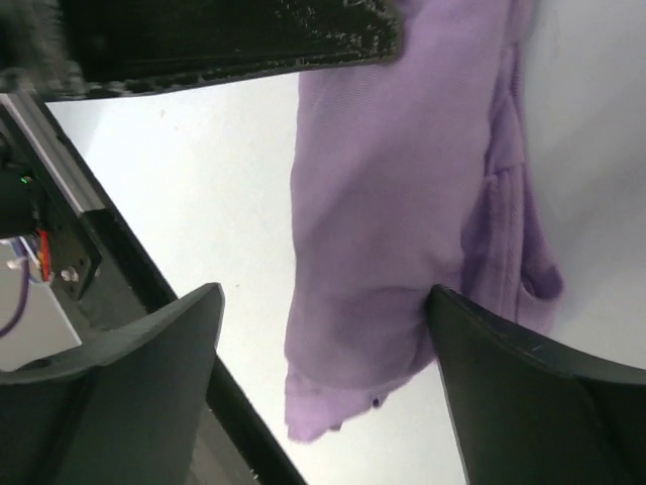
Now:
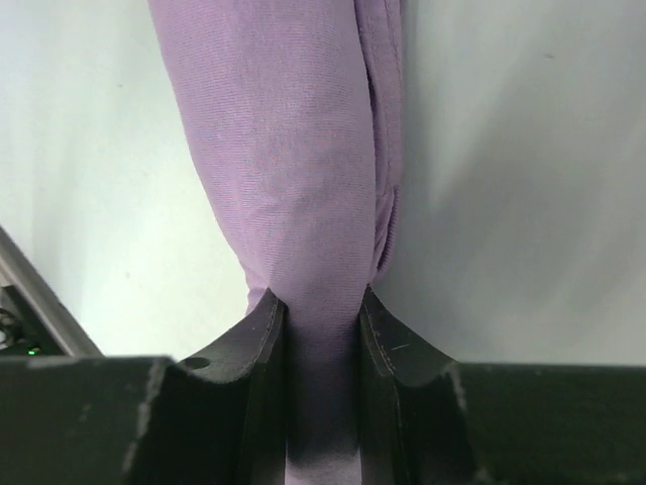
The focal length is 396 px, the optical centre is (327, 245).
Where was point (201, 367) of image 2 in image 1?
on the gripper
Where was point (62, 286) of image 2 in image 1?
[73, 114]
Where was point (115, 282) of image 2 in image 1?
[146, 119]
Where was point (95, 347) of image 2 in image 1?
[102, 188]
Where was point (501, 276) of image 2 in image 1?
[627, 185]
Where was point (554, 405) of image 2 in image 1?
on the gripper
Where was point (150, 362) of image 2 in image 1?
on the gripper
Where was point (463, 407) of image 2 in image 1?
on the gripper
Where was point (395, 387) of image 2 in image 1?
on the gripper
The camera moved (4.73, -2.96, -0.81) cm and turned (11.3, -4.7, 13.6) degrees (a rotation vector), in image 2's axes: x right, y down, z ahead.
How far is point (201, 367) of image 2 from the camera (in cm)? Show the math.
In image 1: it moves with the camera, so can't triangulate
Depth by eye: about 7.2 cm
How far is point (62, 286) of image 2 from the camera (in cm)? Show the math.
In image 1: (73, 114)
Lens distortion: small
With the camera's turn undone = (73, 114) rotated by (-11.3, 4.7, -13.6) degrees = (110, 254)
Disparity in x = 110 - 62 = 48 px
Pixels from centre = 110 - 327 = -217 px
Depth = (focal length * move right - pixels from centre * move ahead) / disparity = (396 * 4.73 - (-217) * (-0.81)) / 48 = (1873.08 - 175.77) / 48 = 1697.31 / 48 = 35.4 cm
